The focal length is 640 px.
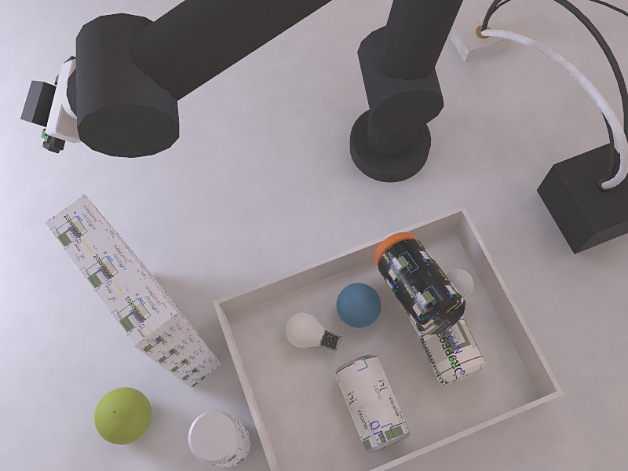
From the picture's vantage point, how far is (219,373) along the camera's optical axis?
0.964 meters

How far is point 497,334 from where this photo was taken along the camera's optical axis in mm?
969

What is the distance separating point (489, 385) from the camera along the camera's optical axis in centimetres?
94.2

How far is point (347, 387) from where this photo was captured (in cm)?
89.4

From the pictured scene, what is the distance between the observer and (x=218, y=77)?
1163 mm

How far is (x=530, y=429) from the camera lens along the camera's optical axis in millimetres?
920

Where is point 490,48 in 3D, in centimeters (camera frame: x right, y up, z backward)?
(31.3, 33.3, -114.4)

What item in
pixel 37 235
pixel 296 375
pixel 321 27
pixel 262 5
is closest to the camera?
pixel 262 5

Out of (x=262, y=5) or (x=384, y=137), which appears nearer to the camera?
(x=262, y=5)

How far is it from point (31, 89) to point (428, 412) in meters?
0.706

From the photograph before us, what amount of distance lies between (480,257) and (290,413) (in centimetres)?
36.4

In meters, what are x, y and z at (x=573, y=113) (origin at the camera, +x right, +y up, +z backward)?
(0.448, 0.211, -1.111)

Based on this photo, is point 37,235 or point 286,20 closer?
point 286,20

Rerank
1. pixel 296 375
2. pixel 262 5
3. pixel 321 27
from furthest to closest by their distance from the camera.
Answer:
pixel 321 27, pixel 296 375, pixel 262 5

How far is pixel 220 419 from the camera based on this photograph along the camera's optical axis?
2.692 feet

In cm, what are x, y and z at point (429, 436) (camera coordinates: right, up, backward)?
(16.4, -28.6, -91.8)

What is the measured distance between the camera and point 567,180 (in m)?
0.962

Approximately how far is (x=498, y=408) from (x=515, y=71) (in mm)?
592

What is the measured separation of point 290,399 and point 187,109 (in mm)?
538

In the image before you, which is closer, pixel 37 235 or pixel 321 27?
pixel 37 235

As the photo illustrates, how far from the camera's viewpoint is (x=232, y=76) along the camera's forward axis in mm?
1162

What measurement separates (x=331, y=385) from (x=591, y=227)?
17.45 inches

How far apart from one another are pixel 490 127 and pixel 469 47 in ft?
0.494
